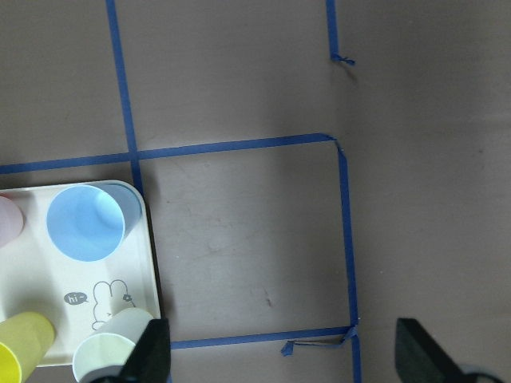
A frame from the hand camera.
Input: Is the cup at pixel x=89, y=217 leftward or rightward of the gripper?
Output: left
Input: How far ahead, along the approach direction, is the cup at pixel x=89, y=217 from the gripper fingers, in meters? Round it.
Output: 0.26 meters
